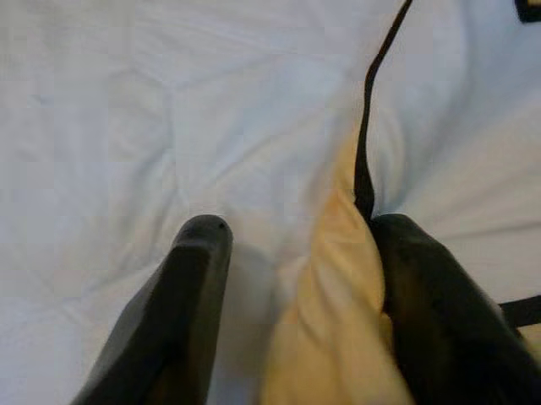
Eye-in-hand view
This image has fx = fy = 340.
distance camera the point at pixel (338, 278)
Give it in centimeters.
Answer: Roughly 8.1 cm
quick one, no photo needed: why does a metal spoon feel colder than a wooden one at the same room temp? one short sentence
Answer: Metal conducts heat away from your hand faster than wood does.
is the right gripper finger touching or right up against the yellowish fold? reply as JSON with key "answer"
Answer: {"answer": "yes"}
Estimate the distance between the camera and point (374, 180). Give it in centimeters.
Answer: Roughly 10.9 cm
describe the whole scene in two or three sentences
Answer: Two dark gripper fingers reach in from the bottom of the frame over wrinkled, pale cloth. A yellowish fold of cloth with a black strip running up from it sits by the right finger. More black pieces show at the right edge.
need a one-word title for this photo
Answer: Fabric
